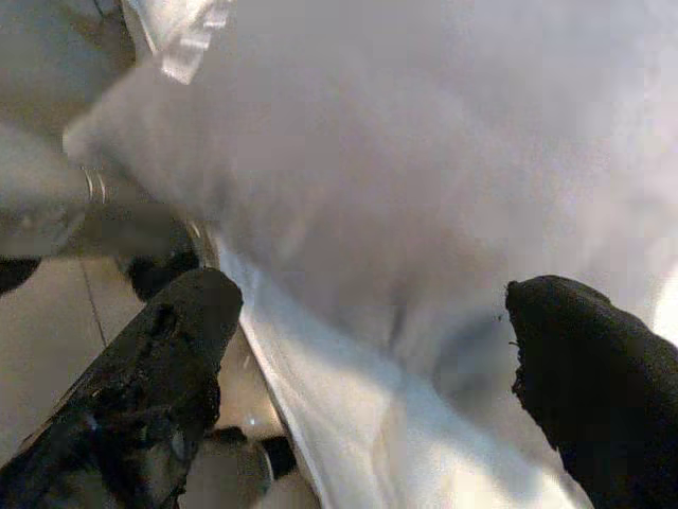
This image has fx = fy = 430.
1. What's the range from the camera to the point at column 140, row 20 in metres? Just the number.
0.367
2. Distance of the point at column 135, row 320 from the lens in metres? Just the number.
0.077
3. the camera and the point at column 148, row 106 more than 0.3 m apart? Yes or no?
no
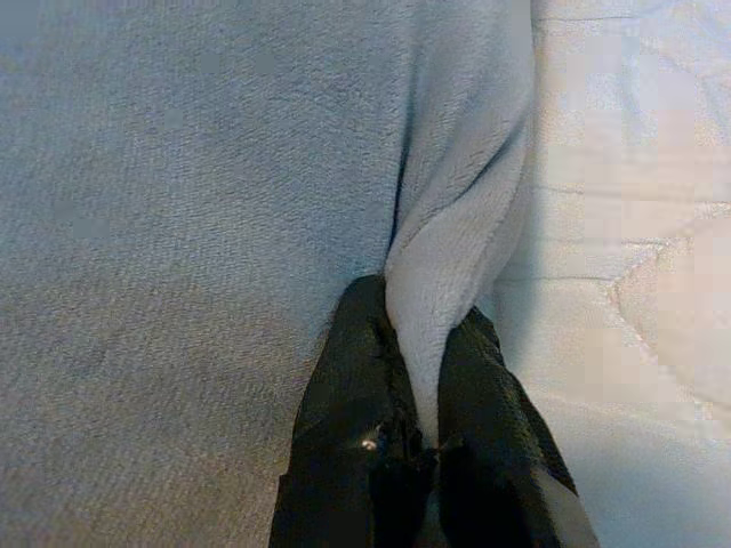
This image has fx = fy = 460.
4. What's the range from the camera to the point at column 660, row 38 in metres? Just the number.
0.192
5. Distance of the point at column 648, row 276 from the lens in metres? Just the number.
0.138
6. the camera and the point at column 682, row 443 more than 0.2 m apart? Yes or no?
no
